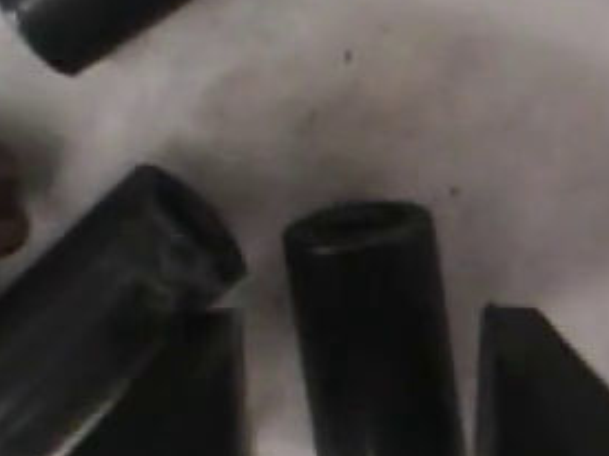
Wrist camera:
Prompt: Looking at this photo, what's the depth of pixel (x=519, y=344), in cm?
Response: 10.6 centimetres

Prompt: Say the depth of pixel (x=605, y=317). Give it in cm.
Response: 14.2 centimetres

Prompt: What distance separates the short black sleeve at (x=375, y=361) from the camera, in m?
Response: 0.123 metres

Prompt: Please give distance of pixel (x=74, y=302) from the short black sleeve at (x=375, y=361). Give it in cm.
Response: 3.4 centimetres

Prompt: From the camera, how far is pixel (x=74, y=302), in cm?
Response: 12.2 centimetres

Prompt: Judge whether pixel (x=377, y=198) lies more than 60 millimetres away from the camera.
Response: yes

